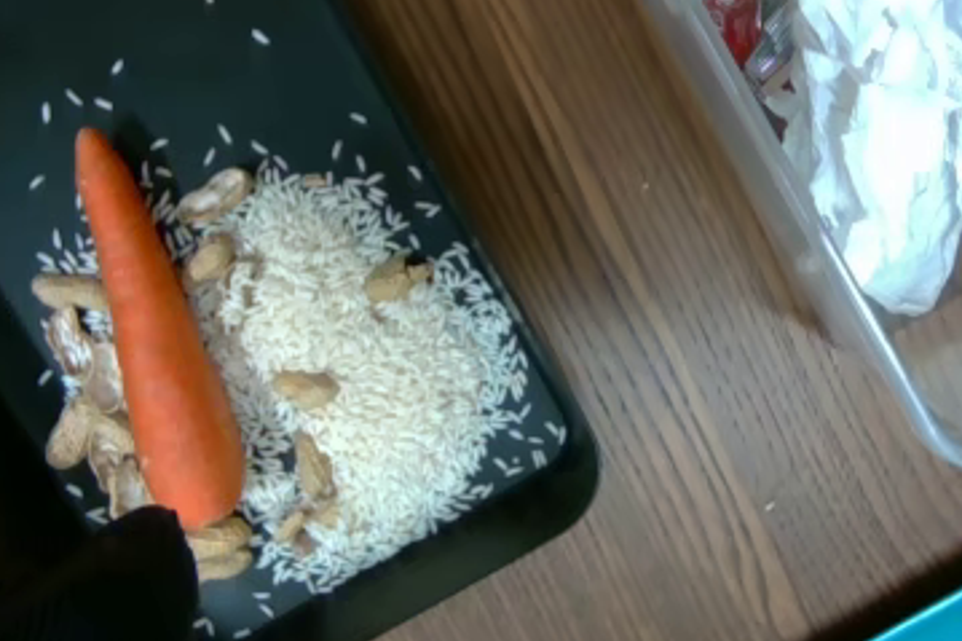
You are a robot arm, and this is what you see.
Would a small rightward shift of the gripper, as seen by the wrist camera, take it toward or away from the carrot?
=> Away from
If you push the carrot sideways from its right side, as seen from the camera, does it move toward the gripper or away from the gripper?
=> Away from the gripper
